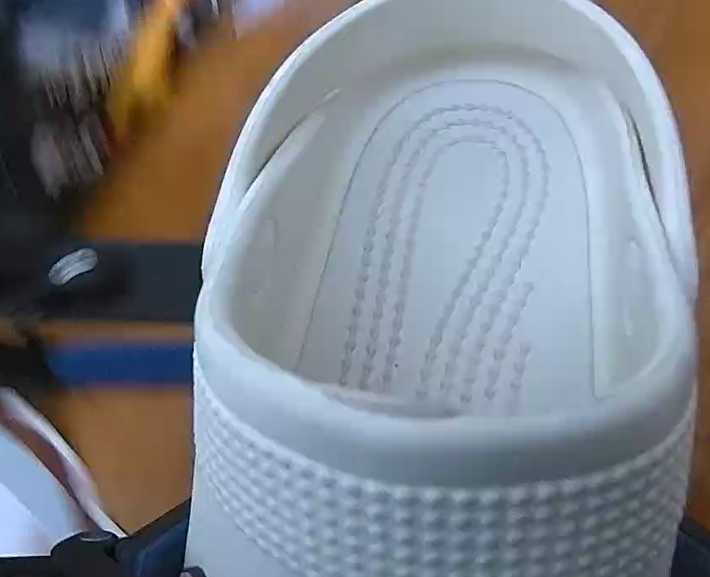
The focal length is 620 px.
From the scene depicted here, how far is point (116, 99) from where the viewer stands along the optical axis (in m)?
0.689

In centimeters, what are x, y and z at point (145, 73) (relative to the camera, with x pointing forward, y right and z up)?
(69.6, -25.7, 26.3)

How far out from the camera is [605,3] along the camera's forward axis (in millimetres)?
299

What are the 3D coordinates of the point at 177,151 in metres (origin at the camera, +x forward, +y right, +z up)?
(0.591, -0.176, 0.136)

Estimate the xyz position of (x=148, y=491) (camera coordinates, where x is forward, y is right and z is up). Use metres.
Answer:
(0.348, -0.127, -0.119)

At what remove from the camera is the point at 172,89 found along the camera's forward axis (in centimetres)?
71.8

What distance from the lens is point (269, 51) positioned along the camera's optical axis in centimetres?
56.6

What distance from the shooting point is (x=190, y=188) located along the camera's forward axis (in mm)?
522

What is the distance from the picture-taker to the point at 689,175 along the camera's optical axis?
217mm

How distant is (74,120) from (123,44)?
0.115 m

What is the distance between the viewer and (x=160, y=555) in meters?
0.089

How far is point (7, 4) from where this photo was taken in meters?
0.645

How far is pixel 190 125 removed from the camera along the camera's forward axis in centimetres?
60.4
